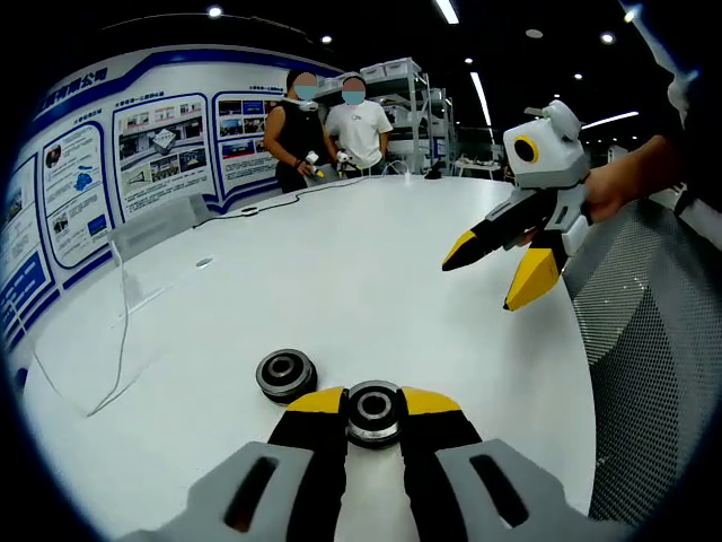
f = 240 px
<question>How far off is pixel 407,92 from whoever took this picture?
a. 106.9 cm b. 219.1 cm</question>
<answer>b</answer>
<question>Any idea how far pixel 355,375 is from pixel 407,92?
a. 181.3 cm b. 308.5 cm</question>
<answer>b</answer>
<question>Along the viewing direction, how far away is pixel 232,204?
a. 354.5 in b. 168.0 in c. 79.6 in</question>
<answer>c</answer>
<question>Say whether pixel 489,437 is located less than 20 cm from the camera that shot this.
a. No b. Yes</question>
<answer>b</answer>
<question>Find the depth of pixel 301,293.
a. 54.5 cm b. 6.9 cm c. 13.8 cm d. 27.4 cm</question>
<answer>d</answer>
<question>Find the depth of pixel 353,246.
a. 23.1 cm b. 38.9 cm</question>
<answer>b</answer>
